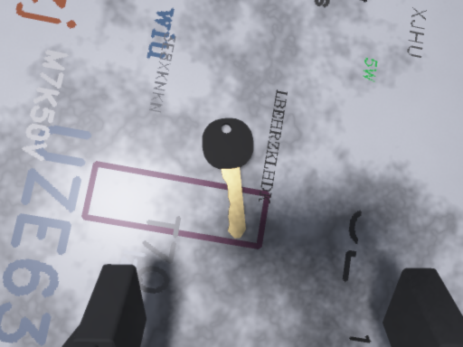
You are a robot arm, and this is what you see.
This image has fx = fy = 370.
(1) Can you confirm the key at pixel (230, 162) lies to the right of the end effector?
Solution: no
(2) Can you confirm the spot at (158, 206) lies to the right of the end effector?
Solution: no
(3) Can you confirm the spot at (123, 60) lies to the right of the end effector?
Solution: no
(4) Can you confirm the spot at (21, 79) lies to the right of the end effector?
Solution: no
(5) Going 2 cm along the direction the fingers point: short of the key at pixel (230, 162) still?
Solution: yes
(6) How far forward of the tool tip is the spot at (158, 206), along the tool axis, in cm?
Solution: 3.8 cm
